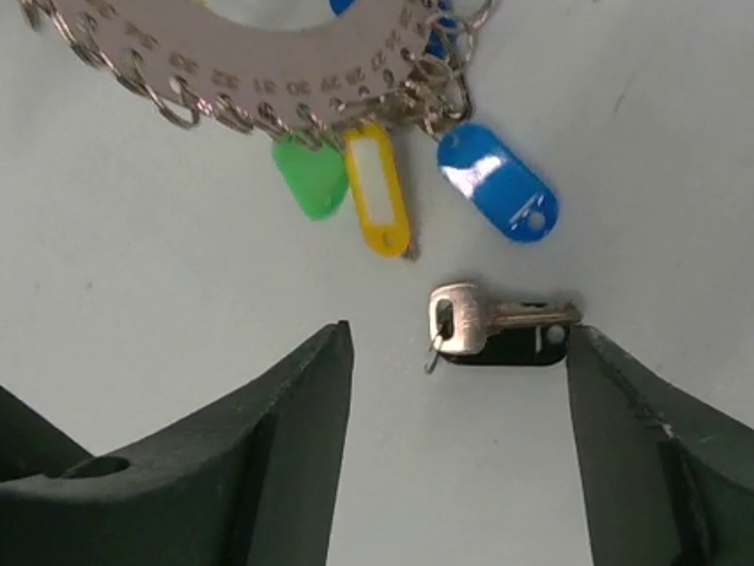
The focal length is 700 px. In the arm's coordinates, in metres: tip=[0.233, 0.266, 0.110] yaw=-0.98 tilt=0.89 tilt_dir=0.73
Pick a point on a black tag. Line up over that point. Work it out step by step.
Black tag: at (503, 349)
Going straight down, the gripper lands at: (510, 307)
Gap right in the picture ~ -0.003 m
Gap up in the picture ~ -0.015 m
Picture right, in the arm's axes = (cos(yaw), sin(yaw)) = (cos(-0.98), sin(-0.98)) = (0.557, -0.830)
Picture up, in the arm's axes = (-sin(yaw), cos(yaw)) = (0.830, 0.557)
Move = gap right * picture right + gap up * picture up = -0.003 * (0.557, -0.830) + (-0.015) * (0.830, 0.557) = (-0.014, -0.006) m
New position = tip + move = (0.233, 0.266) + (-0.014, -0.006) = (0.219, 0.260) m
Distance to move = sqrt((-0.014)**2 + (-0.006)**2) = 0.015 m
Lined up before the move (within 0.02 m)? 0.015 < 0.02, so yes
